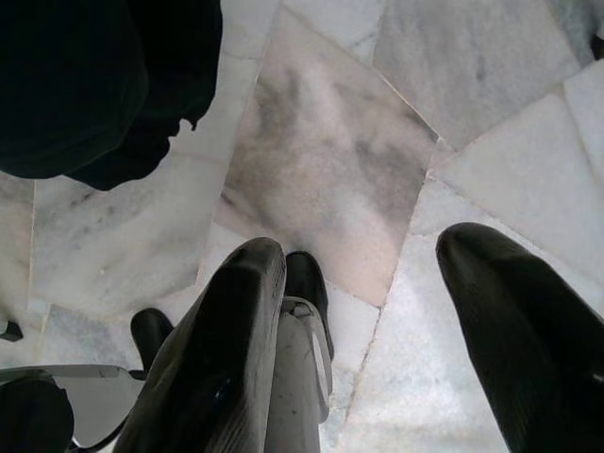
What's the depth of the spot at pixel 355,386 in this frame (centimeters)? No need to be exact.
About 63cm
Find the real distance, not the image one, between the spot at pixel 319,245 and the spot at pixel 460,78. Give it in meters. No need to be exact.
About 0.35m
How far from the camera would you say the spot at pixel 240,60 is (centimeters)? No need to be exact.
About 63cm
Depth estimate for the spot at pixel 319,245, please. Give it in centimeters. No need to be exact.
About 63cm
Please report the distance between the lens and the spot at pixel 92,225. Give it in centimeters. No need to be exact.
About 65cm
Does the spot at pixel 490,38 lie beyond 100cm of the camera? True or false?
False
